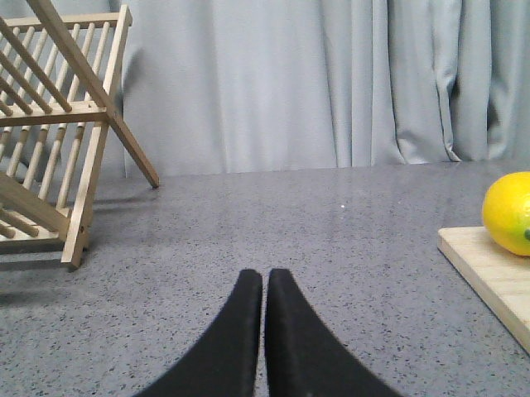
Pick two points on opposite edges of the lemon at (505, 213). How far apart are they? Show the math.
Real span ~ 6.0 cm
Opposite edges: (505, 175), (505, 249)
Span in pixels = 249 - 175 = 74 px
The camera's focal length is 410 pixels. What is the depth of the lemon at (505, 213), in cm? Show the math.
Distance from the camera = focal length * real span / span in pixels = 410 * 6.0 / 74 = 33.2 cm
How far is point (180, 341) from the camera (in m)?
0.28
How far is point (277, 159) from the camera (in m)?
0.72
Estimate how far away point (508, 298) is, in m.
0.28
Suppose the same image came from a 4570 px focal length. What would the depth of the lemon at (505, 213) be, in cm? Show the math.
Distance from the camera = focal length * real span / span in pixels = 4570 * 6.0 / 74 = 370.5 cm
